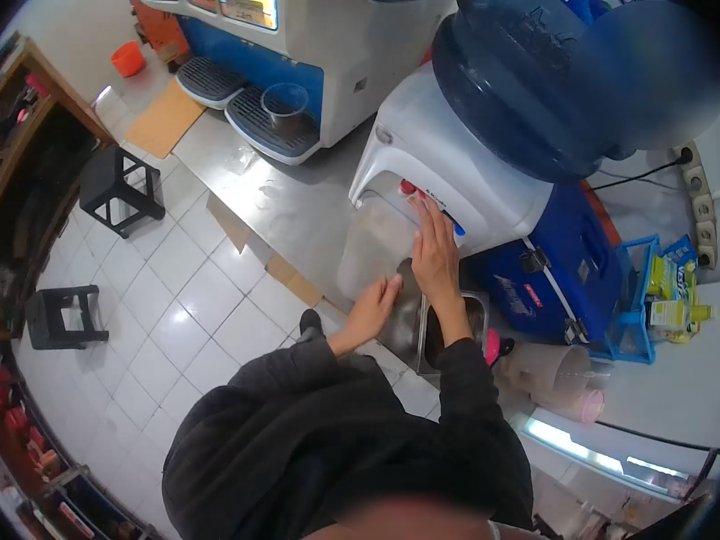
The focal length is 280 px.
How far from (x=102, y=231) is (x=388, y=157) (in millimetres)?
1848

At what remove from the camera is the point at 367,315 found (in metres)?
0.39

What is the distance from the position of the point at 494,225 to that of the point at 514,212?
0.04 metres

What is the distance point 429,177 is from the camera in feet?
1.17

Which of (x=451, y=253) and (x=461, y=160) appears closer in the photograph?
(x=461, y=160)

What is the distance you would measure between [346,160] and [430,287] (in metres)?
0.39

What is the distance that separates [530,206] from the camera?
1.059ft

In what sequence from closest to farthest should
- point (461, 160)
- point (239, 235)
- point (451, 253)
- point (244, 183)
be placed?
point (461, 160), point (451, 253), point (244, 183), point (239, 235)

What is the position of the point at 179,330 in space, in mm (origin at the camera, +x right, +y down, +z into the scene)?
(-959, 322, 1213)

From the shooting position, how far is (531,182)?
0.32 metres

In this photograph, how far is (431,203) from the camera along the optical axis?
0.38 m

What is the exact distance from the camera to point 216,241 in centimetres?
130.3

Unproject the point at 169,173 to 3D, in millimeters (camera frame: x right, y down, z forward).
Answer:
(-1133, -582, 1282)

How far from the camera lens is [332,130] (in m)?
0.50

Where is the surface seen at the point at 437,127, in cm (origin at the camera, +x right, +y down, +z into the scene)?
(9.7, -17.6, 30.0)

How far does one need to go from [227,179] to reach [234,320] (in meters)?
0.91

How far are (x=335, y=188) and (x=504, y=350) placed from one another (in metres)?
0.59

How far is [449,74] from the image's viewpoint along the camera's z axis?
0.24m

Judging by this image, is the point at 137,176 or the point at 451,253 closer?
the point at 451,253

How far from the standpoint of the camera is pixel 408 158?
35.6 cm

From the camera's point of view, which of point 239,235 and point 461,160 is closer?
point 461,160

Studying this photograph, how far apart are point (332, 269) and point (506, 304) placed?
0.42 metres

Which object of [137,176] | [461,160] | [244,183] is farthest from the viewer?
[137,176]
